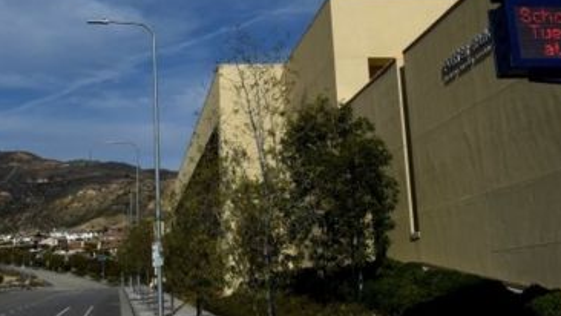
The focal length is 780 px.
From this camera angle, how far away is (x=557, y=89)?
47.9 feet

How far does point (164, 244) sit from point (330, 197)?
4.54m

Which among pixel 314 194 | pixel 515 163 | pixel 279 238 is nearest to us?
pixel 279 238

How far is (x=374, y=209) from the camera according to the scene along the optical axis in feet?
71.8

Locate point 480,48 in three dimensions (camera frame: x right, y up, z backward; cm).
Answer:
(452, 248, -1768)

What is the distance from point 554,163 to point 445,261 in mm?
6501

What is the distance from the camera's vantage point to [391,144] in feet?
80.7

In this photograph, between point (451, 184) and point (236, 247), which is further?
point (451, 184)

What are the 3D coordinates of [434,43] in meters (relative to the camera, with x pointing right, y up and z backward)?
(4.08, 3.03, -20.66)

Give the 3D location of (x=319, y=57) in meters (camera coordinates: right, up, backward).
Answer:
(1.65, 4.24, -32.77)

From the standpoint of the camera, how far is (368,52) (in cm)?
3069

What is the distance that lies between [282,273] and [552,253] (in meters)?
7.07

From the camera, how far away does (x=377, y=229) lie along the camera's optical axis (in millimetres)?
22321

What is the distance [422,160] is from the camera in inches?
874

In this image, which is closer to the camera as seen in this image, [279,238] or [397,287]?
[279,238]

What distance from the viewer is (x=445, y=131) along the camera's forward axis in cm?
2029

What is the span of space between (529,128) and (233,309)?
1518 cm

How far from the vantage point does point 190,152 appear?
4978 centimetres

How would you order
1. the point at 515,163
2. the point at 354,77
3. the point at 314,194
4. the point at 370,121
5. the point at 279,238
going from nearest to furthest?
the point at 279,238
the point at 515,163
the point at 314,194
the point at 370,121
the point at 354,77

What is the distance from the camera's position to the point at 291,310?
67.8 ft

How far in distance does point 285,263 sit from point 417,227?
1324 cm

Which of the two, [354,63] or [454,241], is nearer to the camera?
[454,241]

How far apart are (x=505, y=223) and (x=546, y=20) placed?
9.24 m
